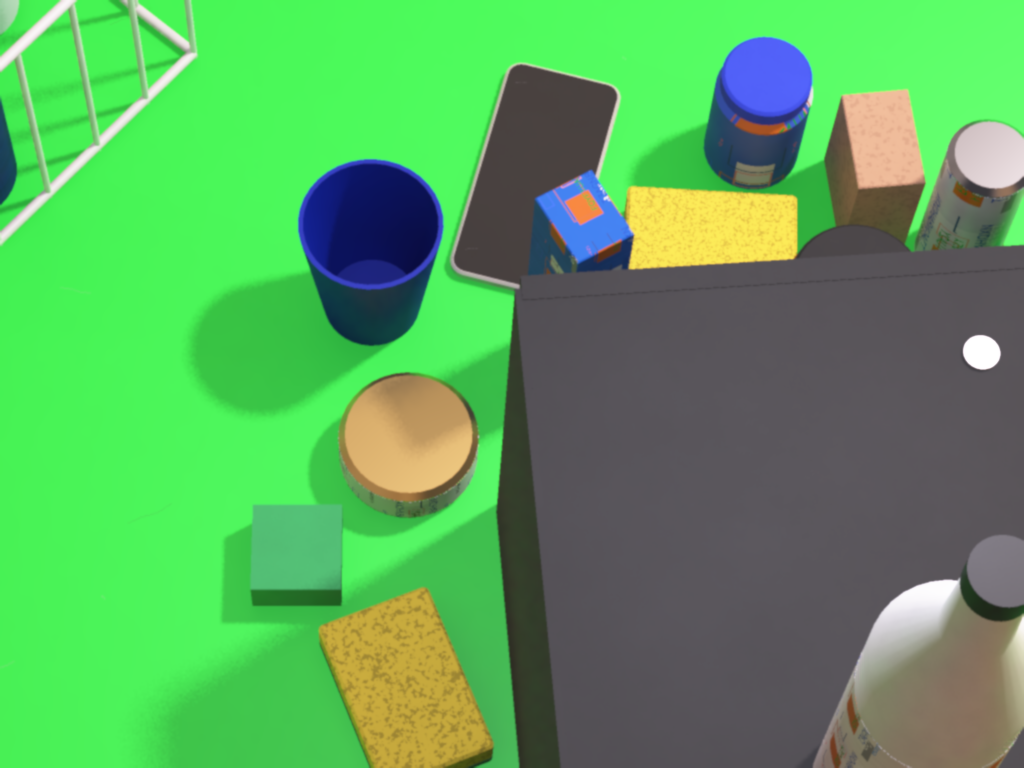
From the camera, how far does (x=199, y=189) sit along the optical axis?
6.294 ft

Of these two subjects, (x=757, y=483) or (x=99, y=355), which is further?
(x=99, y=355)

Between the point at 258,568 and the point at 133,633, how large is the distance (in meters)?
0.09

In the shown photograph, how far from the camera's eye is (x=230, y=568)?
181.6cm

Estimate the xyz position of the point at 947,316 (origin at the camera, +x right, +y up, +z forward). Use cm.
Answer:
(22.4, 3.5, 155.0)

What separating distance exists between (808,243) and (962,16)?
0.31 metres

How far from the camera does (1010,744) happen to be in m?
1.29

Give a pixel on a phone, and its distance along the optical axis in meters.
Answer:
(528, 163), 1.925 meters

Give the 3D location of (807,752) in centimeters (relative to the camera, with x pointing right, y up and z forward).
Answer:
(14.3, -17.8, 145.3)

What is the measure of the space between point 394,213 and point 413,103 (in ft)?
0.42

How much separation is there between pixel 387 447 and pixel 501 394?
93 mm

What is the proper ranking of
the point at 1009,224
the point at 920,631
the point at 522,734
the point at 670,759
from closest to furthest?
the point at 920,631 < the point at 670,759 < the point at 522,734 < the point at 1009,224

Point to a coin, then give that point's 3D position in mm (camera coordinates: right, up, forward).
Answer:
(981, 353), at (240, 16, 1540)

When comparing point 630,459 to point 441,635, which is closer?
point 630,459

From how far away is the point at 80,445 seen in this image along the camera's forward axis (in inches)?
72.62

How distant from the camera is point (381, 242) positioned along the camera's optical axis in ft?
6.17

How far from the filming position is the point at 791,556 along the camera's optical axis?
1.49 m

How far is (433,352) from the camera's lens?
1.88 m

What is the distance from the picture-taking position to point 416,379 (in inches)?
72.13
